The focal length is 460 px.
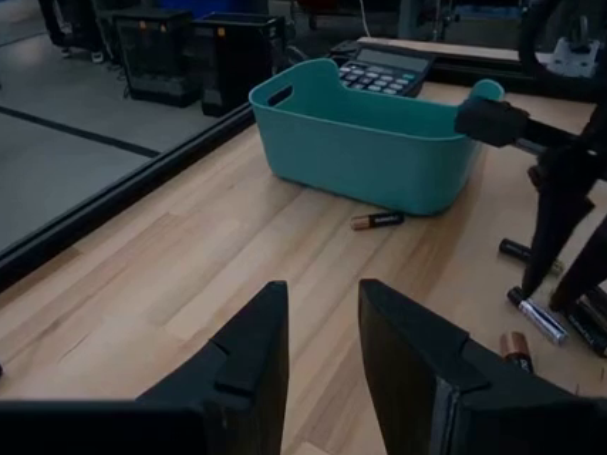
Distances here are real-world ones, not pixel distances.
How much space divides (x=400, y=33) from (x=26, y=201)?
2216mm

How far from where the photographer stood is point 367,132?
35.1cm

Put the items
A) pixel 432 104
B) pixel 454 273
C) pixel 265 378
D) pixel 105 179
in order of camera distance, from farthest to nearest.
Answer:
pixel 105 179
pixel 432 104
pixel 454 273
pixel 265 378

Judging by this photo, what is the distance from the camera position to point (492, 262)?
1.131 ft

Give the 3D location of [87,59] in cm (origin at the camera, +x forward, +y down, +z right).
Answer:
(364.9, -138.8, -178.0)

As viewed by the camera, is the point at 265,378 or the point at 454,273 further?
the point at 454,273

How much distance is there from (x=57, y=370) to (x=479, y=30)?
3.927 m

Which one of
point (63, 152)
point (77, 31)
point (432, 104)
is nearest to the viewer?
point (432, 104)

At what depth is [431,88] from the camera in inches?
24.77

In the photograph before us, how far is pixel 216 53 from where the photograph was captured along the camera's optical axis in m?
2.400

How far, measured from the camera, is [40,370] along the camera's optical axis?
0.900 ft

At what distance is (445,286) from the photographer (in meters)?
0.327

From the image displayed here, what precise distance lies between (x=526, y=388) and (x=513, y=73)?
0.643 meters

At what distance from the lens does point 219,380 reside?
2.40 inches

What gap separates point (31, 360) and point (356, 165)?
0.273 metres

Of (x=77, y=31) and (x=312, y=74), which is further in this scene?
(x=77, y=31)

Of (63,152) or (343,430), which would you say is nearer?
(343,430)

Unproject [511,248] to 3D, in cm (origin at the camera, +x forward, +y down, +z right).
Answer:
(34.6, 1.5, 15.1)

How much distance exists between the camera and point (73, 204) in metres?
1.920

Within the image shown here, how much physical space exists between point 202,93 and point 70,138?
0.793m

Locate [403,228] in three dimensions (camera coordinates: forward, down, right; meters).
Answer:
(0.381, 0.000, 0.080)

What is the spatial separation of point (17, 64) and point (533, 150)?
4.373 m

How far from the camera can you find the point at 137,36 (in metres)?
2.654
